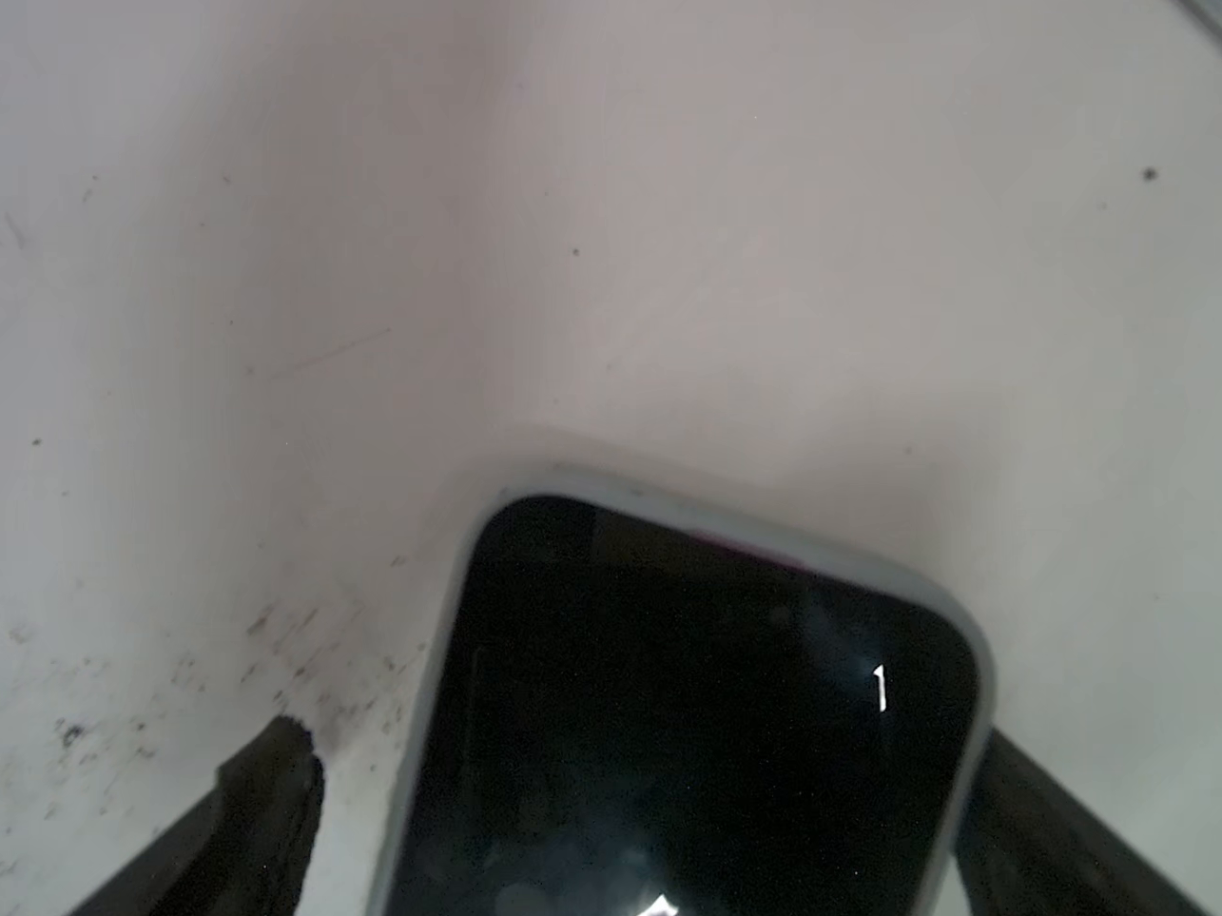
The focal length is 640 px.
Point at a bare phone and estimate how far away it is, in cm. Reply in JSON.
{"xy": [703, 724], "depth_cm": 8.8}
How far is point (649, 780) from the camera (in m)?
0.088
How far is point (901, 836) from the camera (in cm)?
8.8
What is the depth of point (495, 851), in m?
0.090
